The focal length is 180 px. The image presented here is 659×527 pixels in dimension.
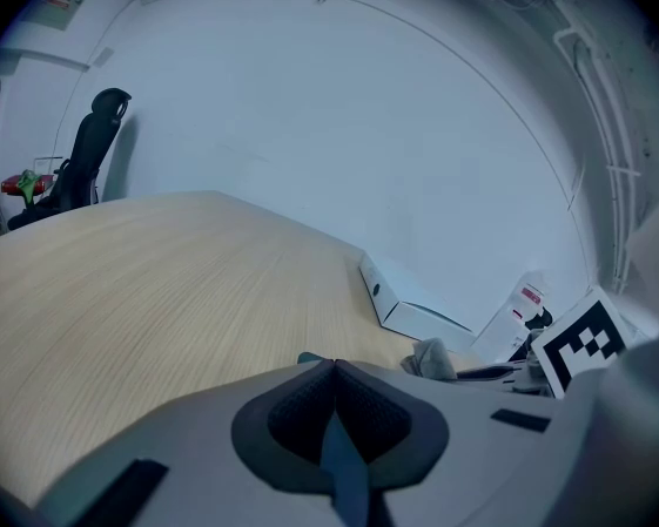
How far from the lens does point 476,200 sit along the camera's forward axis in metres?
0.856

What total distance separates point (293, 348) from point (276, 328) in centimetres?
3.4

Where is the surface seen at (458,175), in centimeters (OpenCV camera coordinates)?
(71.4, -49.8, 80.7)

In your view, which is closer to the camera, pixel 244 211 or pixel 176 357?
pixel 176 357

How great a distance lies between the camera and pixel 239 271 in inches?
10.87

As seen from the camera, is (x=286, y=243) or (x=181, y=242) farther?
(x=286, y=243)

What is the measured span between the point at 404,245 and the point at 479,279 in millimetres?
694

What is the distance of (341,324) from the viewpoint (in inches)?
10.46

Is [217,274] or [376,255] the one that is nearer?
[217,274]

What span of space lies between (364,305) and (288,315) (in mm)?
174

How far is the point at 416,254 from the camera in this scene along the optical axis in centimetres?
94.8

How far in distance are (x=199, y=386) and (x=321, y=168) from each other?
874 millimetres

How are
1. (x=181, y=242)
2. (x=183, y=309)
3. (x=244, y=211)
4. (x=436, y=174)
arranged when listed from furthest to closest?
(x=436, y=174), (x=244, y=211), (x=181, y=242), (x=183, y=309)

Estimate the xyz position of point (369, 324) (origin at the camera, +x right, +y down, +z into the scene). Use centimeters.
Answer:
(7.0, 10.7, 29.6)

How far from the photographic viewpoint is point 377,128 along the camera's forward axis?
72.6cm

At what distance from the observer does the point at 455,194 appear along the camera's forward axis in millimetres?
842

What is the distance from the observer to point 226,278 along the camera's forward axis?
246 mm

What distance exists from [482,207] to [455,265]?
409mm

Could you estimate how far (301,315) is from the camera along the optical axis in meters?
0.248

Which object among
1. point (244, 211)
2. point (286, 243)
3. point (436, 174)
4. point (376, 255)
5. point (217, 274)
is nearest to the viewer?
point (217, 274)

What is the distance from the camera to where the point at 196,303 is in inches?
7.11

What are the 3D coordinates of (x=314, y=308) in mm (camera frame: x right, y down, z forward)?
(-24, 71, 277)

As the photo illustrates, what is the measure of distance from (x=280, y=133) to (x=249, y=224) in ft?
1.767
